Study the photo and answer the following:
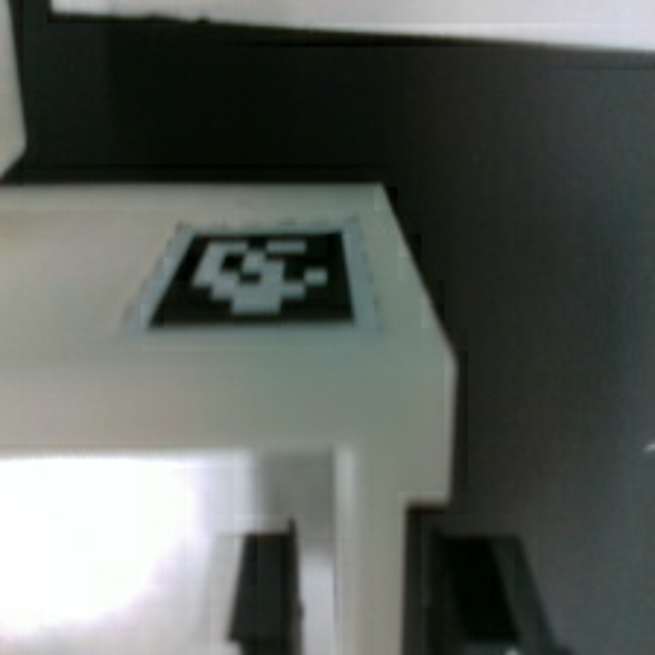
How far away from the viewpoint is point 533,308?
0.09 meters

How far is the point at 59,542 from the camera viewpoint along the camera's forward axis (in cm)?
8.8

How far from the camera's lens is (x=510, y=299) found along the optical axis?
84mm

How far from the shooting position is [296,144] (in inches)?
3.03

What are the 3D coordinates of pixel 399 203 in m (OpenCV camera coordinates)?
(0.012, -0.012, 0.080)

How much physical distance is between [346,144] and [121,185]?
0.04m

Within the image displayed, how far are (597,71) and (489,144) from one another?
0.02 meters

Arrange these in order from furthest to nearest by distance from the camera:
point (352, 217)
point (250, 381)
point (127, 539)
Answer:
point (127, 539) → point (352, 217) → point (250, 381)

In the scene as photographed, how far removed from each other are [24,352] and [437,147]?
0.202 feet

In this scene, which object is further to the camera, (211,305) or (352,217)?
(352,217)

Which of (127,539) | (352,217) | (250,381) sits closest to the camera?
(250,381)

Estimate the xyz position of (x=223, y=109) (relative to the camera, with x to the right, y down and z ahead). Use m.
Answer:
(-0.018, -0.020, 0.076)

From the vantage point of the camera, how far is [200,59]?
2.91 inches

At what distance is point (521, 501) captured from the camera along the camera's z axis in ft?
0.31

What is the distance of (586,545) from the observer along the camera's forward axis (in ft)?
0.32

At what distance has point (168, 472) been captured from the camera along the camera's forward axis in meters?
0.09

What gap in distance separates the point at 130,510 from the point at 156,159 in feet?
0.12

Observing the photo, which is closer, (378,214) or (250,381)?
(250,381)

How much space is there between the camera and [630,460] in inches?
3.64

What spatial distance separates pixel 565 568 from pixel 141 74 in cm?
9.7

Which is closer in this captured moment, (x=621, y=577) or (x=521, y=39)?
(x=521, y=39)

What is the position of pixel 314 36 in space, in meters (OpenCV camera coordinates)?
(-0.003, -0.026, 0.074)
